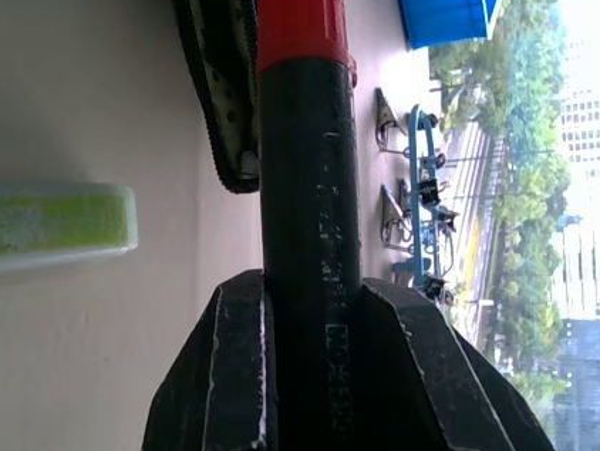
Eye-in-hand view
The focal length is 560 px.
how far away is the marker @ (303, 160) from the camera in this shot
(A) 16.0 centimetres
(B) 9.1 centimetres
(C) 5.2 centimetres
(B) 9.1 centimetres
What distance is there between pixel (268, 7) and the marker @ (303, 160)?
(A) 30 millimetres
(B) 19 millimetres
(A) 30 millimetres
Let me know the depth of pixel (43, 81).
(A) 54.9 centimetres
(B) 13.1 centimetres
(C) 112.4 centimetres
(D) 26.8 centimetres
(B) 13.1 centimetres
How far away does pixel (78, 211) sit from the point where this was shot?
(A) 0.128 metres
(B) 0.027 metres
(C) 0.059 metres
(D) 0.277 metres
(A) 0.128 metres
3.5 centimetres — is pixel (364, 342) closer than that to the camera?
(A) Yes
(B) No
(B) No
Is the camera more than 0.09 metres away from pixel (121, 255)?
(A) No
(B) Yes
(B) Yes
